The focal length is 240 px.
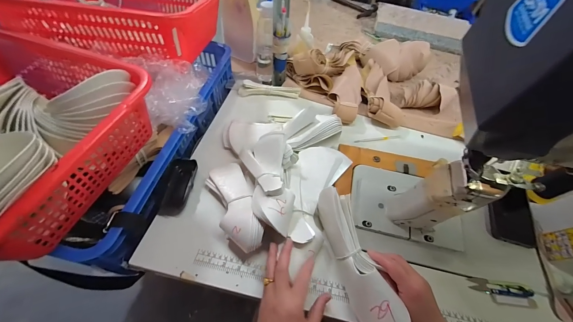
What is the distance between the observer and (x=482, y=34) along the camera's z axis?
0.724 feet

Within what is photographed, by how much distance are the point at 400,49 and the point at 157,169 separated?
2.383 feet

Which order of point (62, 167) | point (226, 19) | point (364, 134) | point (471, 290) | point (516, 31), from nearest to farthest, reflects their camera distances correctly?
point (516, 31) → point (62, 167) → point (471, 290) → point (364, 134) → point (226, 19)

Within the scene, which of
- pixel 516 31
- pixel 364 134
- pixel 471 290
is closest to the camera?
pixel 516 31

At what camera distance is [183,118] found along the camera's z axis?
1.651 ft

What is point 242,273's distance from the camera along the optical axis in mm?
398

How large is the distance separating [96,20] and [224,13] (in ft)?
1.021

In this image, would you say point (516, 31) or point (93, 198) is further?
point (93, 198)

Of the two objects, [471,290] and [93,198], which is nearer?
[93,198]

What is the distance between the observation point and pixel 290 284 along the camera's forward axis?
1.141 ft

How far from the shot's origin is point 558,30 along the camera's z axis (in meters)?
0.151

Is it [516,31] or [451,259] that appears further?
[451,259]

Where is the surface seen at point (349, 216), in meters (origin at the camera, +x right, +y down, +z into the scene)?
(0.106, 0.093, 0.407)

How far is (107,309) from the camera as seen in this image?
951 mm

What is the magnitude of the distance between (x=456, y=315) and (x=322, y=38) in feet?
2.891

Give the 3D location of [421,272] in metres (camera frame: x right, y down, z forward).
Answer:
(0.245, 0.201, 0.438)

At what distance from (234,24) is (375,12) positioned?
67.8cm

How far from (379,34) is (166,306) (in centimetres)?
133.8

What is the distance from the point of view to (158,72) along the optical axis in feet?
1.597

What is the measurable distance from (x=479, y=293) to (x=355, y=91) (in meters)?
0.495

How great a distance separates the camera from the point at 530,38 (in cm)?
16.9

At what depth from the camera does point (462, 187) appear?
1.040 ft

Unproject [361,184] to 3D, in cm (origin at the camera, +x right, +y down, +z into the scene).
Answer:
(15.2, 4.9, 49.4)
